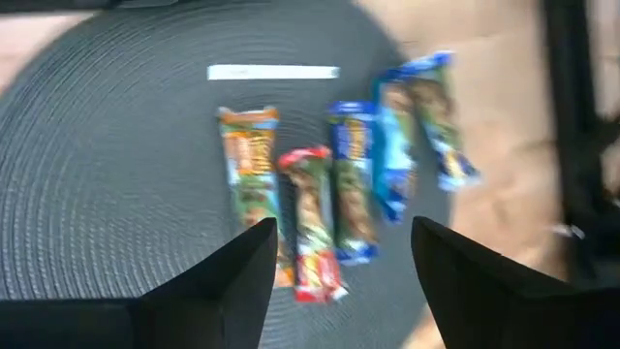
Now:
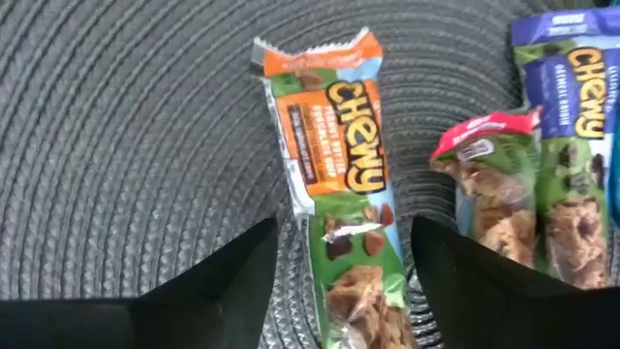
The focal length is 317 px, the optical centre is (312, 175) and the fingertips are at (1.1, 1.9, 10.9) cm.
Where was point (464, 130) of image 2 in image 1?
[293, 153]
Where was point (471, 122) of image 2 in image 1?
[299, 151]
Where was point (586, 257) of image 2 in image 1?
[355, 214]
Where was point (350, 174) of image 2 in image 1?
[253, 166]
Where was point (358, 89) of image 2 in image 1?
[263, 132]
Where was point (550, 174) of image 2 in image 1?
[338, 176]
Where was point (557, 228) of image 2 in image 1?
[341, 199]
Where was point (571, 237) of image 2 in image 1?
[347, 204]
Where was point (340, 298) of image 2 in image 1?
[248, 220]
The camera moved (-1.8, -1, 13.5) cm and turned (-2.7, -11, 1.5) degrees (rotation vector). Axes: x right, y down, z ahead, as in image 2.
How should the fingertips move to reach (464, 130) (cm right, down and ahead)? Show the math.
Match in image 1: (293, 153)
Lens distortion: small
With the camera's turn undone = (293, 153) rotated by (2.7, 11, -1.5) degrees = (353, 137)
Shift in x = 353 − 464 = -111 px
Pixels from centre = 353 − 312 = 41 px
Depth = (focal length × move right − pixels from centre × move ahead) / shift = (317 × (-1.8) − 41 × 13.5) / (-111) = (-570.6 − 553.5) / (-111) = -1124.1 / (-111) = 10.1 cm
Right of the camera = (x − centre x) × depth / focal length = (464 − 312) × 10.1 / 317 = 4.8 cm
Down from the camera = (y − centre y) × depth / focal length = (130 − 175) × 10.1 / 317 = -1.4 cm
Offset = (right, down, depth) − fingertips = (4.8, -1.4, 10.1) − (1.1, 1.9, 10.9) = (3.7, -3.3, -0.8) cm
If I closed now, would that point be between the fingertips? no
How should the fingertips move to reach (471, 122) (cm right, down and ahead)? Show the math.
Match in image 1: (299, 151)
Lens distortion: small
With the camera's turn undone = (299, 151) rotated by (2.7, 11, -1.5) degrees = (359, 135)
Shift in x = 359 − 471 = -112 px
Pixels from centre = 359 − 312 = 47 px
Depth = (focal length × move right − pixels from centre × move ahead) / shift = (317 × (-1.8) − 47 × 13.5) / (-112) = (-570.6 − 634.5) / (-112) = -1205.1 / (-112) = 10.8 cm
Right of the camera = (x − centre x) × depth / focal length = (471 − 312) × 10.8 / 317 = 5.4 cm
Down from the camera = (y − centre y) × depth / focal length = (122 − 175) × 10.8 / 317 = -1.8 cm
Offset = (right, down, depth) − fingertips = (5.4, -1.8, 10.8) − (1.1, 1.9, 10.9) = (4.3, -3.7, -0.1) cm
If I closed now, would that point be between the fingertips? no
